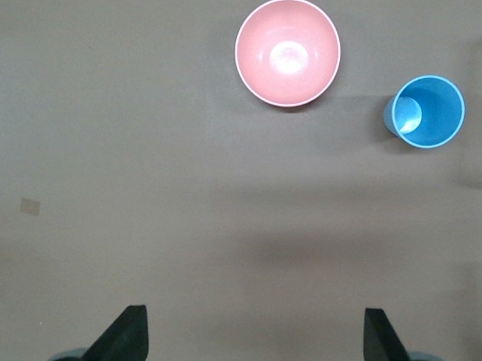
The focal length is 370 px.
Going 200 millimetres along the direction the fingers point: short of the blue cup still? Return a boolean.
Answer: true
Going 890 millimetres along the direction the fingers point: short of the pink bowl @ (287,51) still? Return a boolean.
Answer: false
Which direction and how far sideways to align the fingertips with the blue cup, in millimetres?
Answer: 212 millimetres right
